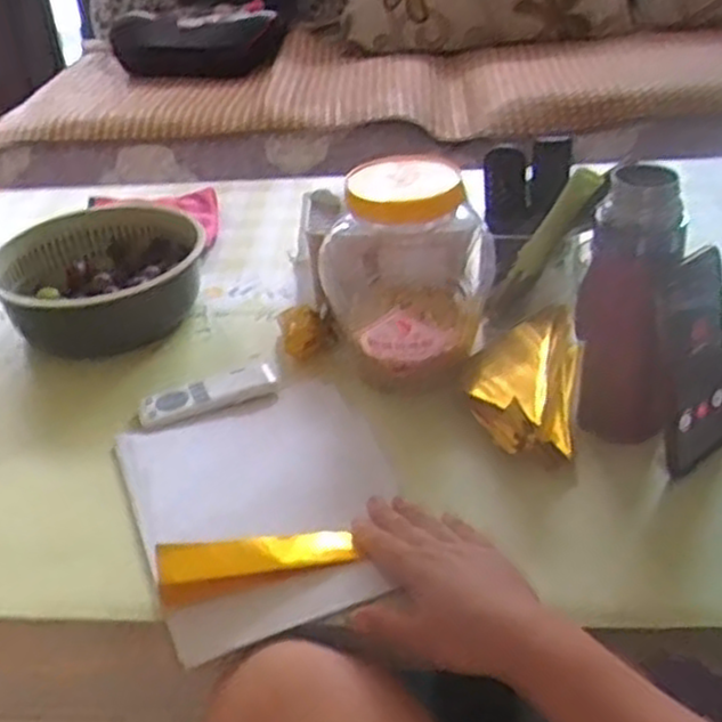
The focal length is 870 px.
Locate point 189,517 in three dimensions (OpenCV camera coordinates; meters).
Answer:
(-0.132, 0.121, 0.675)

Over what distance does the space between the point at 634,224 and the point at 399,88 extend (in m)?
1.212

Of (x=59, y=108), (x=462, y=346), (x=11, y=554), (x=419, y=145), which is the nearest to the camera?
(x=11, y=554)

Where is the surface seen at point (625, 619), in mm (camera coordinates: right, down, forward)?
(176, 172, 593)

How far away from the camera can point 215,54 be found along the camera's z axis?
6.319 feet

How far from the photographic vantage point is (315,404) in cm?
78.0

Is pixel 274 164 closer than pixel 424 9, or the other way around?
pixel 274 164

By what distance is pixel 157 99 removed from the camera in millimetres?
1747

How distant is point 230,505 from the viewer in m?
0.682

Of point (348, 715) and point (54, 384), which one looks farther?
point (54, 384)

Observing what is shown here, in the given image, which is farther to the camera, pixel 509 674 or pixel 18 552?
pixel 18 552

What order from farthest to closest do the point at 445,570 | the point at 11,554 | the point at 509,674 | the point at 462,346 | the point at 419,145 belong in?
the point at 419,145 > the point at 462,346 > the point at 11,554 > the point at 445,570 > the point at 509,674

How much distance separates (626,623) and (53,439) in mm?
534

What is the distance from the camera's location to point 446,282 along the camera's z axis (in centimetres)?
80.9

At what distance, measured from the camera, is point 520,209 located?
2.848 ft

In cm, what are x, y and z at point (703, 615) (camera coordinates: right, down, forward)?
(22.3, 16.6, 58.4)

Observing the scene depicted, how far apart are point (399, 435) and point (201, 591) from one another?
0.696 feet

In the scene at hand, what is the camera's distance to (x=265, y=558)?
0.619m

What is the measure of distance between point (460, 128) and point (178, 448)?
1.084 metres

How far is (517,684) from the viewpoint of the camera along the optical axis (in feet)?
1.673

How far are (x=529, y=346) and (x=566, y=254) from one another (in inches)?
3.62

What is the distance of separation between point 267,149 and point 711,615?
1.258 meters

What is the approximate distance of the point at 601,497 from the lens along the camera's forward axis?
66.1 cm
